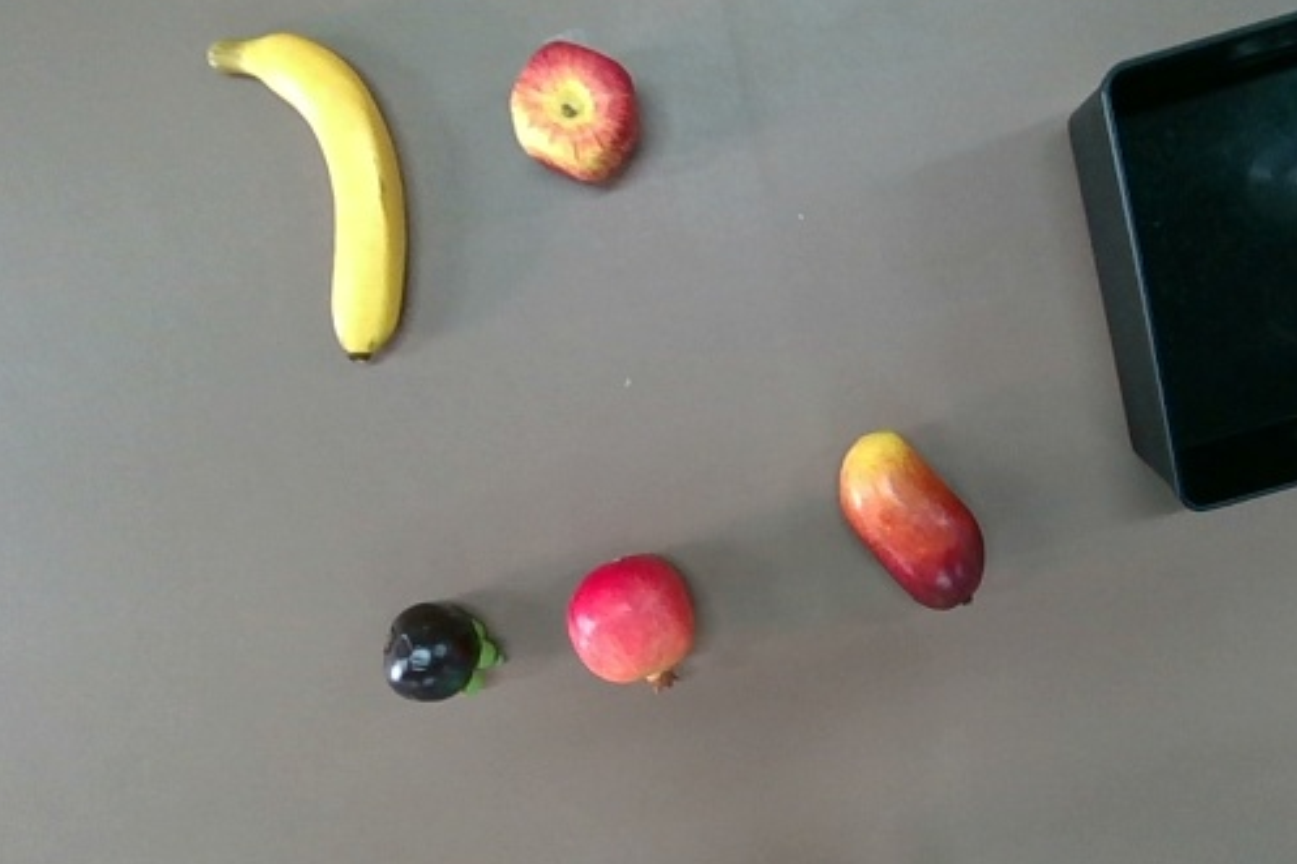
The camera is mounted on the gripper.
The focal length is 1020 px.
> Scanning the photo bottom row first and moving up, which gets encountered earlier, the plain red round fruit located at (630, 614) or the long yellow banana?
The plain red round fruit
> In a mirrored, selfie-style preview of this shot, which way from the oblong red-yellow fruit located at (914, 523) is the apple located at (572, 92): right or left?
Right
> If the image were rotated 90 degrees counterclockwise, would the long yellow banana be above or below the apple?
Below
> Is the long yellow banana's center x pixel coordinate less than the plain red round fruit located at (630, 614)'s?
Yes
